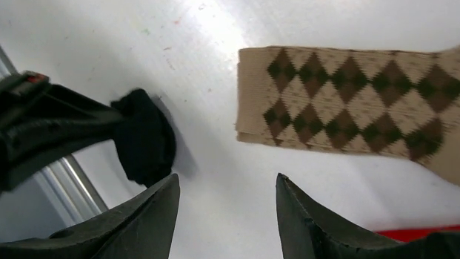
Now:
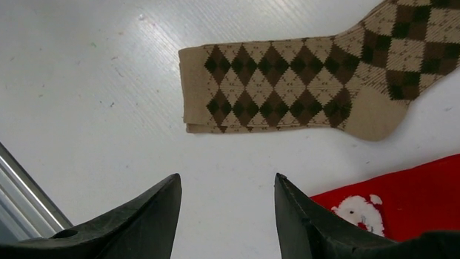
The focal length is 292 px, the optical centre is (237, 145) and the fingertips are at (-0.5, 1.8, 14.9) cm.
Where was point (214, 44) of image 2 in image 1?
[281, 46]
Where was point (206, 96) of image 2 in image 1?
[264, 104]
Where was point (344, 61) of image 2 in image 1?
[443, 86]
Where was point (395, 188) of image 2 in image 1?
out of view
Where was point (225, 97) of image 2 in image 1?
[285, 108]
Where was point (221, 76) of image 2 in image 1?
[285, 84]
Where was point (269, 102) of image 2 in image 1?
[337, 121]
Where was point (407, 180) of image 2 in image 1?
out of view
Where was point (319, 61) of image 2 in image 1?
[409, 81]
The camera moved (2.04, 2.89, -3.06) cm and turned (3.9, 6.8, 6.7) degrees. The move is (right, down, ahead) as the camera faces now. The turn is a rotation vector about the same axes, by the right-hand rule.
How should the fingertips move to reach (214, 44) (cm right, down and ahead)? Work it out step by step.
Match in image 1: (281, 46)
Lens distortion: small
Corrected for the turn = (281, 46) rotated by (-3.9, -6.8, -6.7) degrees = (235, 66)
Parallax in y = 66 - 44 = 22 px
Pixels from centre = 66 - 145 = -79 px
Depth = (focal length · move down - pixels from centre · move ahead) / parallax = (292 · 2.89 - (-79) · (-3.06)) / 22 = (843.88 - 241.74) / 22 = 602.14 / 22 = 27.4 cm
Right of the camera = (x - centre x) · depth / focal length = (214 - 237) · 27.4 / 292 = -2.2 cm
Down from the camera = (y - centre y) · depth / focal length = (44 - 145) · 27.4 / 292 = -9.5 cm
Offset = (right, down, depth) - fingertips = (-2.2, -9.5, 27.4) - (-0.5, 1.8, 14.9) = (-1.7, -11.3, 12.5) cm
Between the fingers? no
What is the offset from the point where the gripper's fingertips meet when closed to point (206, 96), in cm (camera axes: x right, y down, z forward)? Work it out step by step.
Match in image 1: (264, 104)
Lens distortion: small
Corrected for the turn = (264, 104) rotated by (-3.9, -6.8, -6.7) degrees = (226, 123)
Parallax in y = 123 - 96 = 27 px
Pixels from centre = 123 - 145 = -22 px
Depth = (focal length · move down - pixels from centre · move ahead) / parallax = (292 · 2.89 - (-22) · (-3.06)) / 27 = (843.88 - 67.32) / 27 = 776.56 / 27 = 28.8 cm
Right of the camera = (x - centre x) · depth / focal length = (206 - 237) · 28.8 / 292 = -3.1 cm
Down from the camera = (y - centre y) · depth / focal length = (96 - 145) · 28.8 / 292 = -4.8 cm
Offset = (right, down, depth) - fingertips = (-3.1, -4.8, 28.8) - (-0.5, 1.8, 14.9) = (-2.6, -6.6, 13.9) cm
Between the fingers? no
